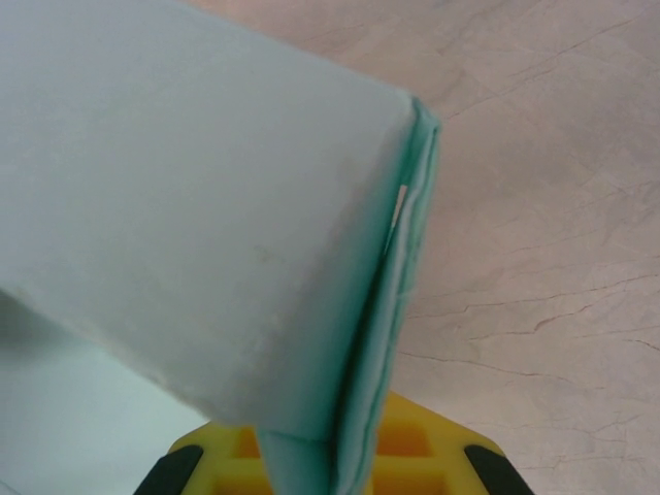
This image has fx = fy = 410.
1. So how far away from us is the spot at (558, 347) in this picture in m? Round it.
The spot at (558, 347) appears at a camera distance of 0.20 m.
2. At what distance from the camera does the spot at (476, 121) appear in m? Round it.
The range from the camera to the spot at (476, 121) is 0.23 m.
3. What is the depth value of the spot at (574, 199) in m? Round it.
Looking through the camera, the spot at (574, 199) is about 0.21 m away.
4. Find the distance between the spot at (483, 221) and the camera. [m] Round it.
From the lens, the spot at (483, 221) is about 0.22 m away.
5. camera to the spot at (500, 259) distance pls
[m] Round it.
The z-distance from the camera to the spot at (500, 259) is 0.22 m.
